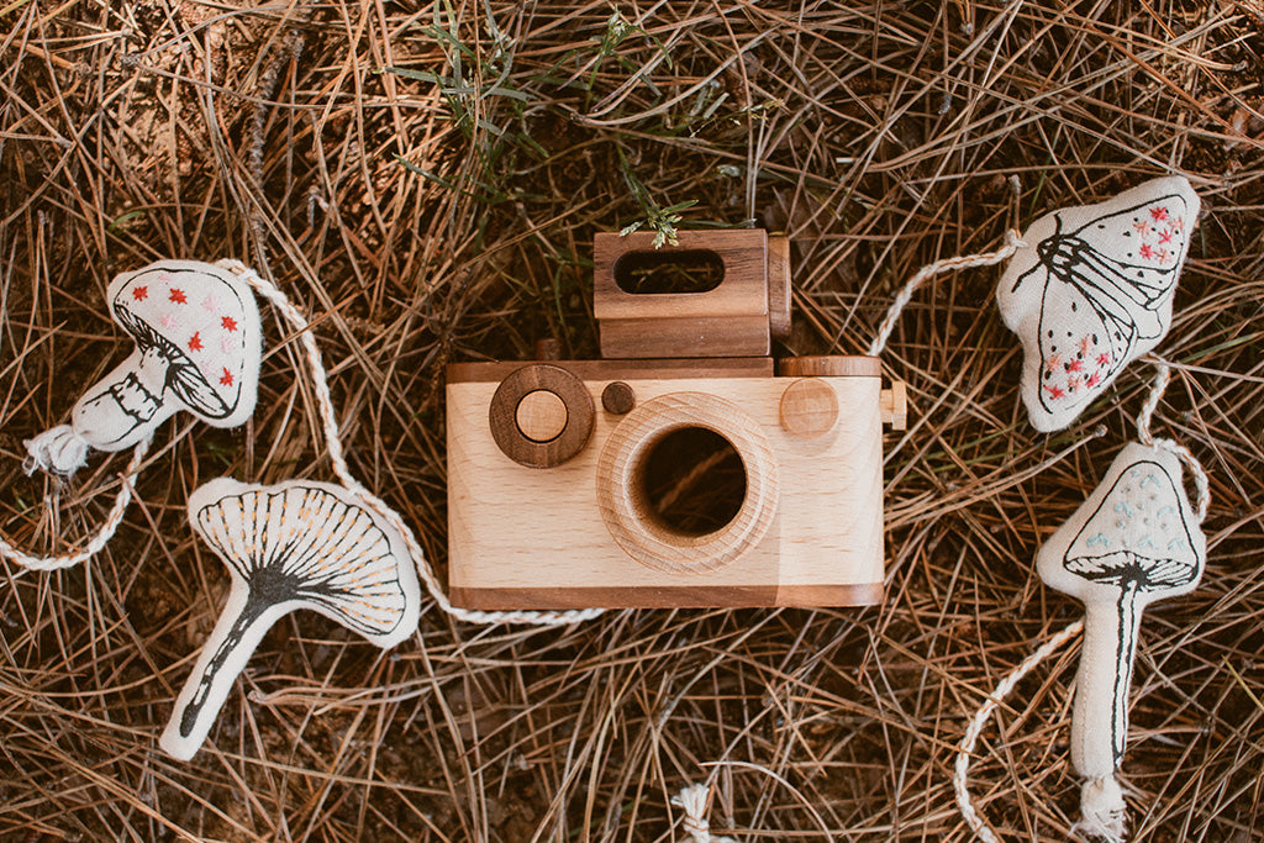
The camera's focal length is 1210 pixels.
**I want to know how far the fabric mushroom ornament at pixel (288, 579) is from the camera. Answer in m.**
Maybe 0.378 m.

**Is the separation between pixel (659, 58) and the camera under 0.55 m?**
Yes

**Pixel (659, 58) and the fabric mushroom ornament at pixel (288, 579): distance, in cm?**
approx 19.9 cm

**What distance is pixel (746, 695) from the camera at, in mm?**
Pixel (746, 695) sits about 396 mm away.

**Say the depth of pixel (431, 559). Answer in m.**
The depth is 0.394 m.

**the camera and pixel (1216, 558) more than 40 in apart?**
No

